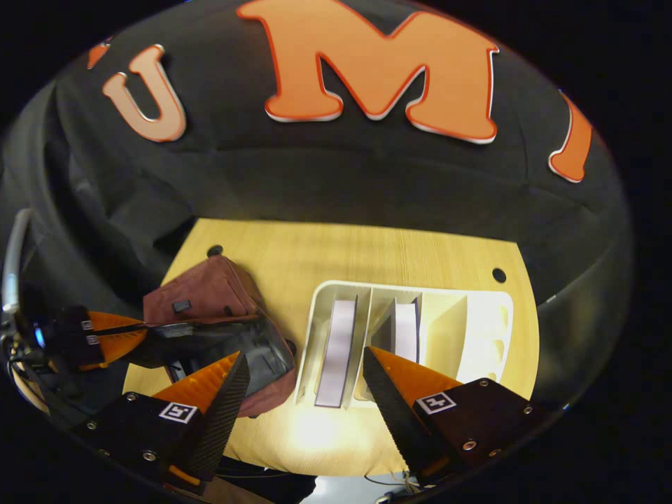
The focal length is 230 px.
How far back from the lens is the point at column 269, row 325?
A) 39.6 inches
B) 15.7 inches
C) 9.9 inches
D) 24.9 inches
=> B) 15.7 inches
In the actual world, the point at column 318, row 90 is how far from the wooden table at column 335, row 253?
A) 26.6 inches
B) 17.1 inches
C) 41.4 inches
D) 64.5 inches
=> B) 17.1 inches
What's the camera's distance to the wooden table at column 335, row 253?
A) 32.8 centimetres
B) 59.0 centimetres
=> B) 59.0 centimetres
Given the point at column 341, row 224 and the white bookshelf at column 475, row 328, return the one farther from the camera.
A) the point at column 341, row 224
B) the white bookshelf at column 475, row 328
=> A) the point at column 341, row 224
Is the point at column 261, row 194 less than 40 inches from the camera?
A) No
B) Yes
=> B) Yes
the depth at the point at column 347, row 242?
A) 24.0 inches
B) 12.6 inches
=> A) 24.0 inches
